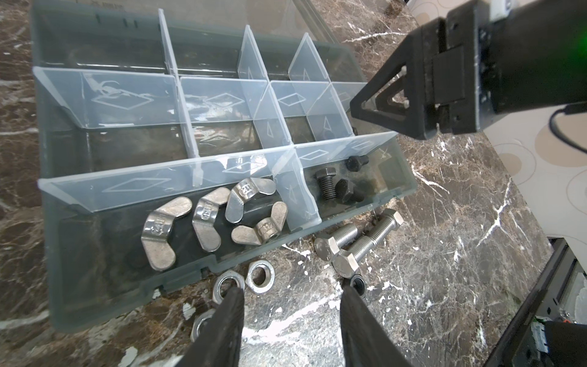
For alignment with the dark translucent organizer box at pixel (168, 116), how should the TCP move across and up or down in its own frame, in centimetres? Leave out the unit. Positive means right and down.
[-10.7, -5.4]
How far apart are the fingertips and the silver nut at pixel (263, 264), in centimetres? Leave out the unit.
8.5
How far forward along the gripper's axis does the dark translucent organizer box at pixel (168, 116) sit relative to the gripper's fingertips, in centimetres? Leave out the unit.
12.8
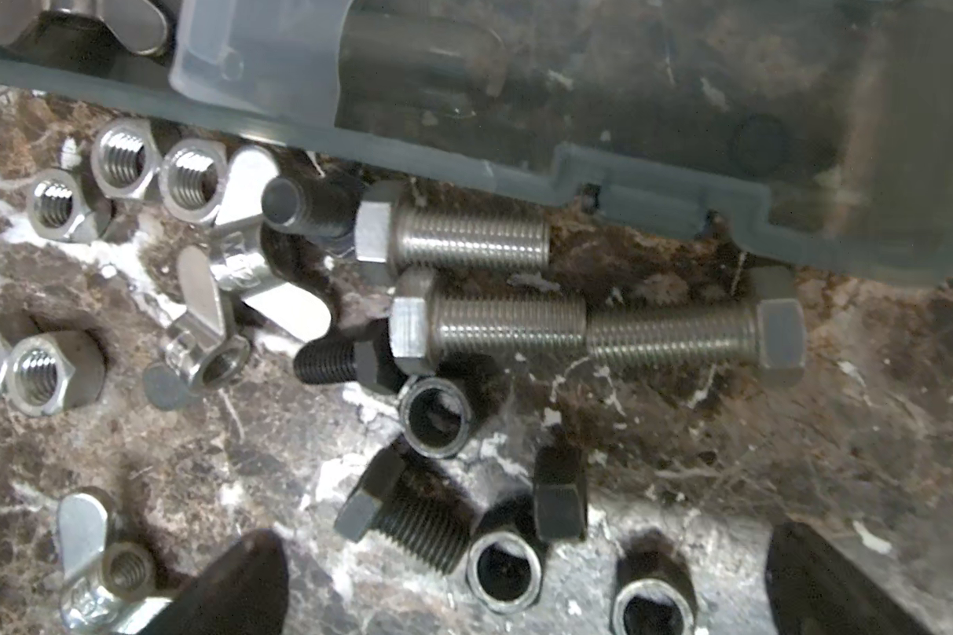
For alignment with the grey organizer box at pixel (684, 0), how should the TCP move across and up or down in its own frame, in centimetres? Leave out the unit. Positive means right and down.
[+4.4, -8.0]
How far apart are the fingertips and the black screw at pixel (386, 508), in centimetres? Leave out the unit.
5.9
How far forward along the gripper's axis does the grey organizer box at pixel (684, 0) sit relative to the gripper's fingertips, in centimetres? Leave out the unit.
9.5
